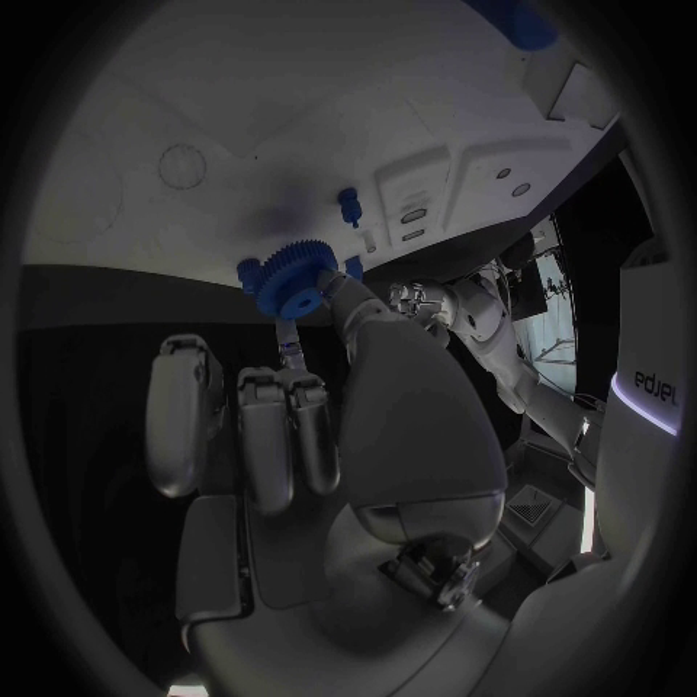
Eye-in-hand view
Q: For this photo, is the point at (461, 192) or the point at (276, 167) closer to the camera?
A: point at (276, 167)
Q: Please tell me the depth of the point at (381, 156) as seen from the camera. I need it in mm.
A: 95
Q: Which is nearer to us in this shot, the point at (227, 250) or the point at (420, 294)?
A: point at (227, 250)
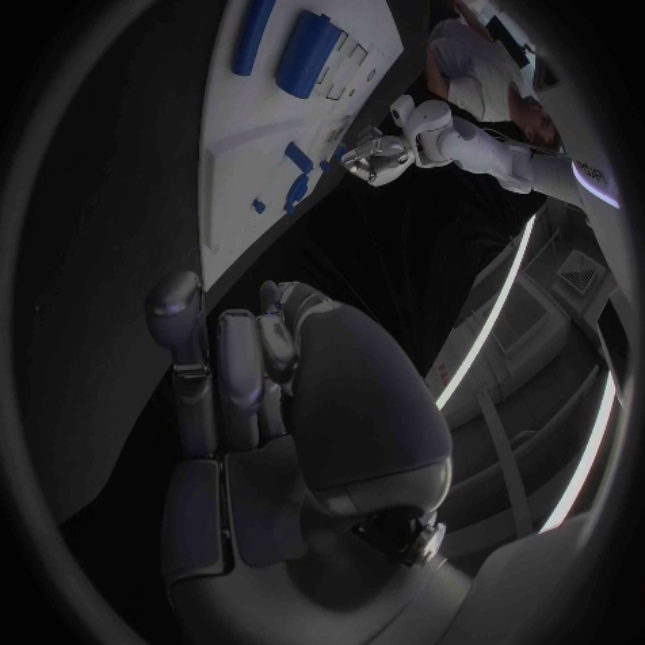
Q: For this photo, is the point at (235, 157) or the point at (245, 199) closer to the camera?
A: point at (235, 157)
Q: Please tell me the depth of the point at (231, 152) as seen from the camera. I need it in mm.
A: 114
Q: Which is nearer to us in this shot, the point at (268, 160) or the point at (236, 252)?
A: point at (268, 160)
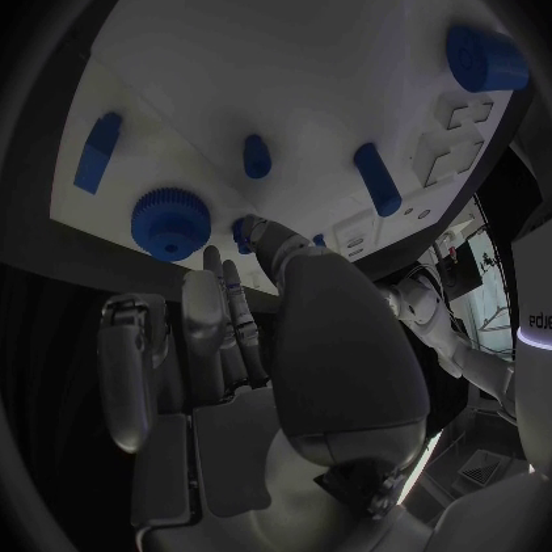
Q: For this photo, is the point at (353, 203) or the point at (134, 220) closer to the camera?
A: point at (134, 220)
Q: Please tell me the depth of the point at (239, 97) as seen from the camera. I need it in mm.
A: 64
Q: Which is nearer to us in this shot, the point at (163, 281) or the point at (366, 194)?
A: point at (366, 194)
